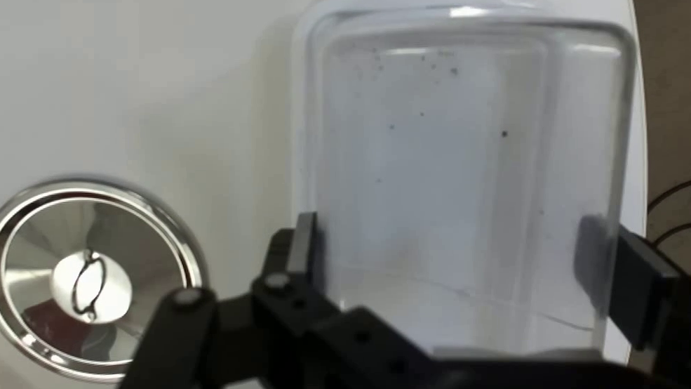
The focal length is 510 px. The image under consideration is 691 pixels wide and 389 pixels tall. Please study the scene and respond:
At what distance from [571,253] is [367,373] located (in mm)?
143

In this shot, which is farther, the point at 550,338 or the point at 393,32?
the point at 550,338

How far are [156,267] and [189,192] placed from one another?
0.039 metres

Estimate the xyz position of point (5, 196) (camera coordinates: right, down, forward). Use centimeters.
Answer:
(-14.4, 0.1, 22.2)

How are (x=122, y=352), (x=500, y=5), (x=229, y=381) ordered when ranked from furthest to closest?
(x=122, y=352), (x=500, y=5), (x=229, y=381)

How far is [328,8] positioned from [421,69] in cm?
4.0

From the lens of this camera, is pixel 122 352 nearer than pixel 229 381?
No

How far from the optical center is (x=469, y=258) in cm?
20.8

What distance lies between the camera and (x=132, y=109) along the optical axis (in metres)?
0.209

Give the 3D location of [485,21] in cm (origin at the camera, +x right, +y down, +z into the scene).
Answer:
(5.0, -6.2, 18.1)

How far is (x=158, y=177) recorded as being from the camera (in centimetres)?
21.8

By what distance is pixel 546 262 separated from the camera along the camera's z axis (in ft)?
0.666

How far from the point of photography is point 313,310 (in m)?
0.109

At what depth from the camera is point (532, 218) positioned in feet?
0.654

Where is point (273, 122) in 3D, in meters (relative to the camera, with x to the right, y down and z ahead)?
(-0.029, -0.029, 0.210)

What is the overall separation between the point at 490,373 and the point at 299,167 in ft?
0.443

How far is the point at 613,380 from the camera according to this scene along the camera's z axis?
9.1cm

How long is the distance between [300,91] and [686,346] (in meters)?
0.148

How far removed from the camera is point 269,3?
0.196 m

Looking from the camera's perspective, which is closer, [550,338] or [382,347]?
[382,347]

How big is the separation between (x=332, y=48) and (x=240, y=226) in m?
0.086

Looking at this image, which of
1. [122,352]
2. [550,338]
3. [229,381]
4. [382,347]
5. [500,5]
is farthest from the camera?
[122,352]

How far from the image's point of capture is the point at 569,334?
8.23 inches
